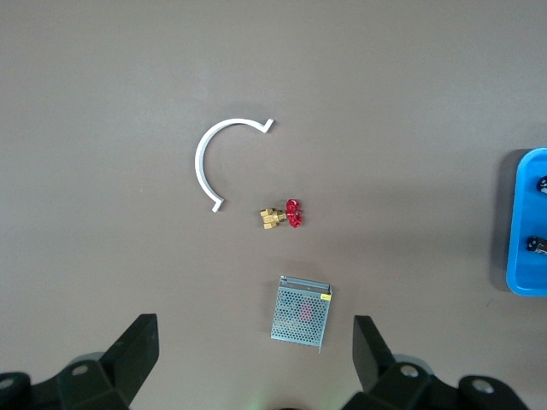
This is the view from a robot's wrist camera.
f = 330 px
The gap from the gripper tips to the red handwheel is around 43.3 cm.
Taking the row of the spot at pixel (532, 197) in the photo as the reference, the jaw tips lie below it.
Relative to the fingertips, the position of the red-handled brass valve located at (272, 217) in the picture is higher.
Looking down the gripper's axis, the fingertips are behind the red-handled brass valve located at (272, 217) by 44.9 cm.
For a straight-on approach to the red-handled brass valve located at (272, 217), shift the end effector 0.2 cm right and 0.7 cm up.
